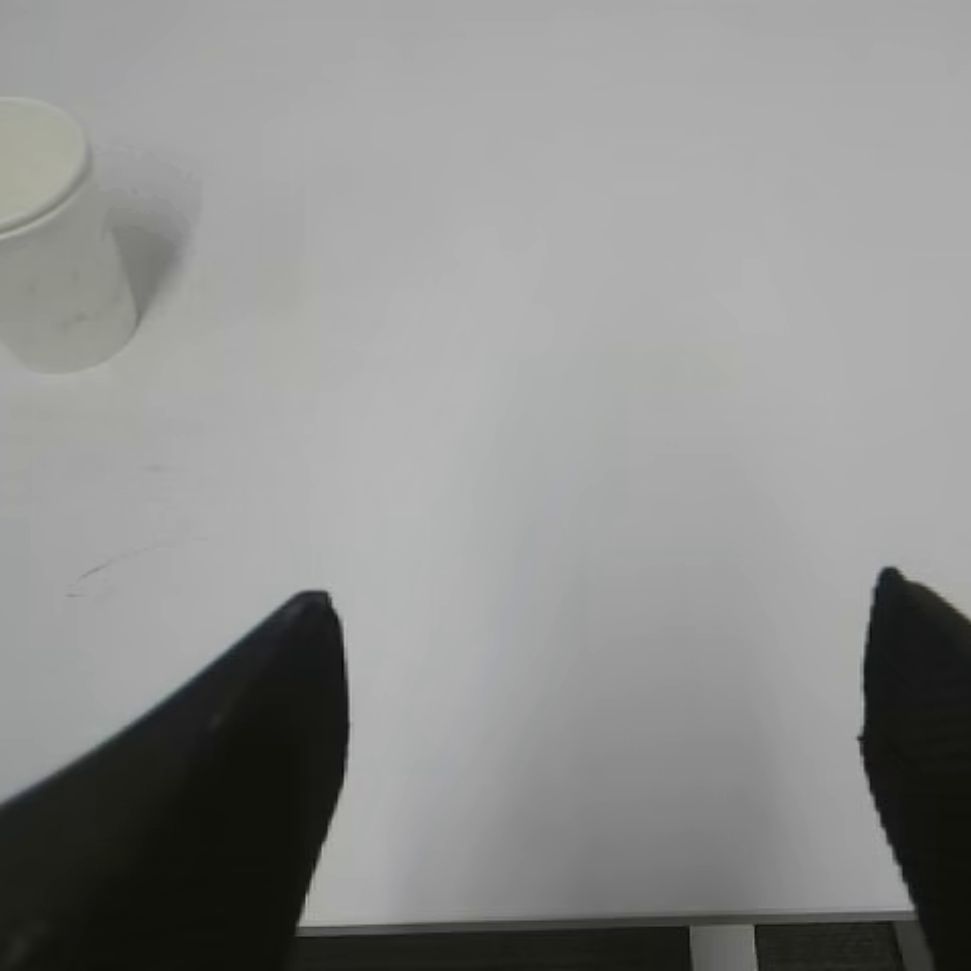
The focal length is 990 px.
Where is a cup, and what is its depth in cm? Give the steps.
Pixel: (49, 292)
Edge pixels: (51, 106), (51, 371)
Size in the image = 371 - 106 = 265 px
Physical size ≈ 10.3 cm
Distance from the camera = focal length * physical size / size in the image = 990 * 10.3 / 265 = 38.5 cm
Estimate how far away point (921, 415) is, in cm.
42.9
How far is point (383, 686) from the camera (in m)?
0.344
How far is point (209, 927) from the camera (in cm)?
8.3
